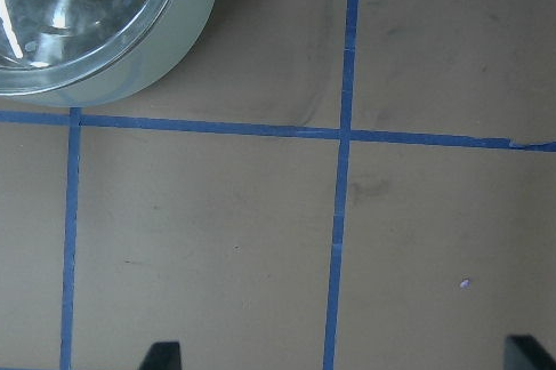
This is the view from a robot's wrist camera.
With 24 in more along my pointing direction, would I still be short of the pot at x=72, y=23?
no
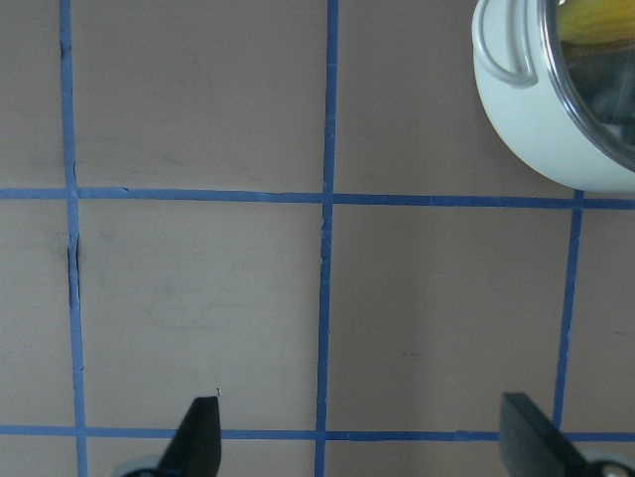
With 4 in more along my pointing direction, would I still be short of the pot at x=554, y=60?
yes
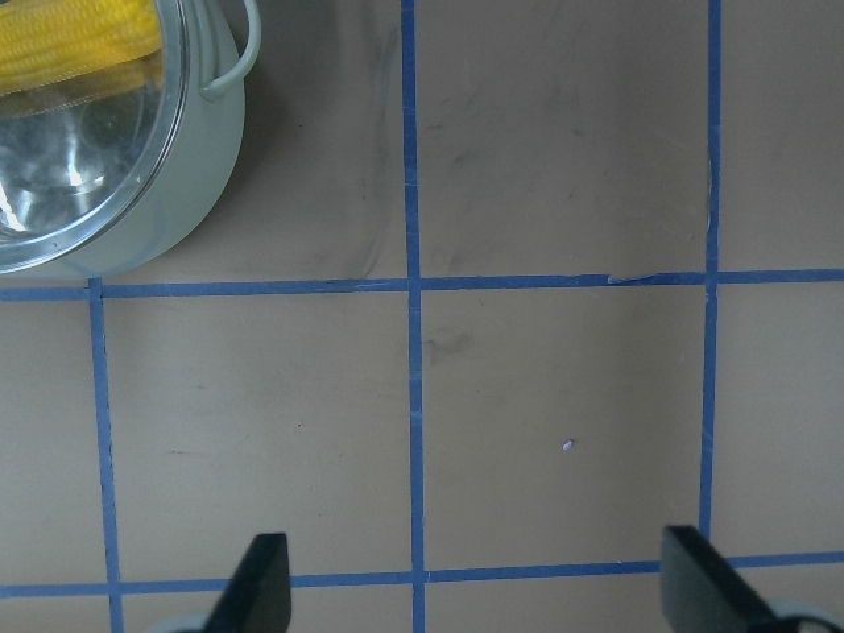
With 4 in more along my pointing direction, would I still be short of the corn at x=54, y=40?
yes
